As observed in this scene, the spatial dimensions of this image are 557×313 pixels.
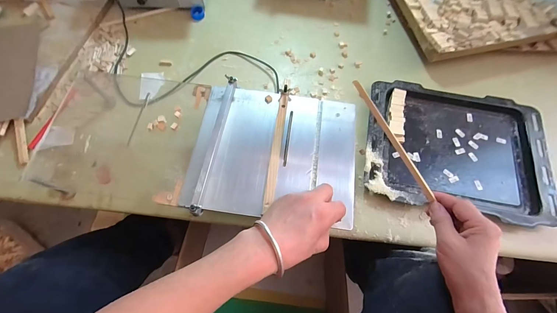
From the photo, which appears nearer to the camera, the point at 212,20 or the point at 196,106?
the point at 196,106

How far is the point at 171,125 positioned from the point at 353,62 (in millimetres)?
442

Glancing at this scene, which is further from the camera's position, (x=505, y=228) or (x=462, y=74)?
(x=462, y=74)

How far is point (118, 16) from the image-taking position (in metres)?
0.67

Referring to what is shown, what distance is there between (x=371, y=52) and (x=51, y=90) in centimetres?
73.7

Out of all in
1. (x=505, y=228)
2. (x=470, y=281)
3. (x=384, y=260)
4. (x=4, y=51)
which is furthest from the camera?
(x=4, y=51)

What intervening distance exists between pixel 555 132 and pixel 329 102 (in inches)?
20.16

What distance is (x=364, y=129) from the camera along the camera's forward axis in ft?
1.81

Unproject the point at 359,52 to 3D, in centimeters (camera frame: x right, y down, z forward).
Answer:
(19.9, -25.4, 65.0)

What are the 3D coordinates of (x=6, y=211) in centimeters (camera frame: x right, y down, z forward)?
(-112.2, 22.6, 109.5)

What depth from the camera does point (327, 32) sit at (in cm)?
68.0

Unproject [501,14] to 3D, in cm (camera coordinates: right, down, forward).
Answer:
(54.3, -34.6, 64.6)

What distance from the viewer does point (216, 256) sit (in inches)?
11.33

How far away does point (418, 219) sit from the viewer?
1.622 ft

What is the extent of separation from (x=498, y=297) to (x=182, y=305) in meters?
0.35

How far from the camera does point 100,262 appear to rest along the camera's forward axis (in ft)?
1.52

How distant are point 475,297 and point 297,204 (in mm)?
227

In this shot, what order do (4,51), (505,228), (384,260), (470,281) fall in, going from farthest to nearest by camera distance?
(4,51)
(505,228)
(384,260)
(470,281)

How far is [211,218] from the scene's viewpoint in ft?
1.55

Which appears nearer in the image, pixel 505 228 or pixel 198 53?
pixel 505 228

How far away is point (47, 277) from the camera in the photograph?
39.7cm

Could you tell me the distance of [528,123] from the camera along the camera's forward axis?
0.55 metres

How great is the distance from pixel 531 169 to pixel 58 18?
1110 millimetres
